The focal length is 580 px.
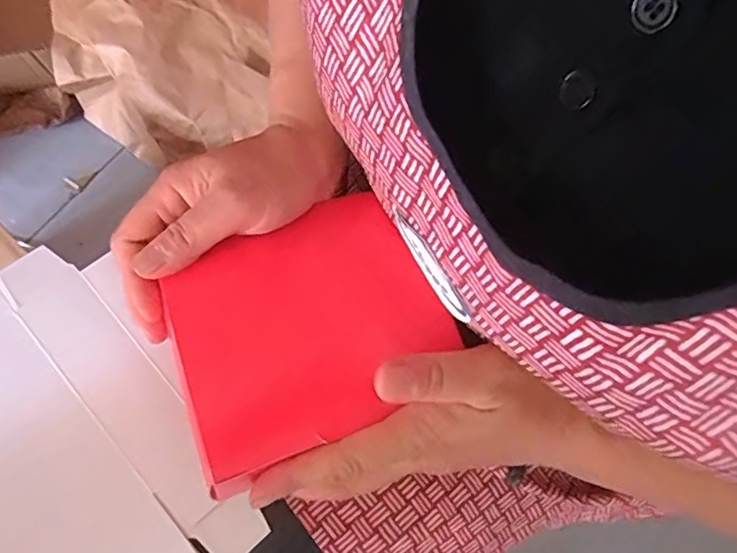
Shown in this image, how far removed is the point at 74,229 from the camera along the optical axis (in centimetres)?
83.5

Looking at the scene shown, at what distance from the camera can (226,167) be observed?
0.279 meters

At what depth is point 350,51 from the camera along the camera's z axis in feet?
0.680

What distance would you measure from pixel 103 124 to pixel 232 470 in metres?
0.687

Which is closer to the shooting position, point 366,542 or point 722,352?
point 722,352

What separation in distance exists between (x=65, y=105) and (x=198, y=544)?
75.7 centimetres

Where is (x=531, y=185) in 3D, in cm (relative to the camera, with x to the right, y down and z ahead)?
(5.0, -2.8, 17.9)

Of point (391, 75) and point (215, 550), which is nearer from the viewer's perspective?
point (391, 75)

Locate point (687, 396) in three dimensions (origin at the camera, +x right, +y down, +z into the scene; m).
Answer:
(0.092, 0.034, 0.166)

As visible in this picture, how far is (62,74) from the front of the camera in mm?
746

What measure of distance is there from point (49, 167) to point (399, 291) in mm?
720

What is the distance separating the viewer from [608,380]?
0.577 ft

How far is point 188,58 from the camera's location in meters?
0.689

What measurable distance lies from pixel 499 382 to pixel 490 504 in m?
0.130

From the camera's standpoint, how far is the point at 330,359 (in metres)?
0.308

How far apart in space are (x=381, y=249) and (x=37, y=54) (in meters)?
0.672

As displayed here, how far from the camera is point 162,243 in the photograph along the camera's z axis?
0.915ft

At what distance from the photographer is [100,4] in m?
0.692

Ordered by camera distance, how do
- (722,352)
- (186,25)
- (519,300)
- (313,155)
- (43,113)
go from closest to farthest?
1. (722,352)
2. (519,300)
3. (313,155)
4. (186,25)
5. (43,113)

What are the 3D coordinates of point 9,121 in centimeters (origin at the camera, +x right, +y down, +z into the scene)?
(-51.5, -22.3, 83.0)

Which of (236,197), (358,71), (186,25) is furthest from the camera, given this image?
(186,25)

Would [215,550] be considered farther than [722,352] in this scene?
Yes

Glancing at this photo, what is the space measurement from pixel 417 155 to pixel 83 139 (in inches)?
31.74
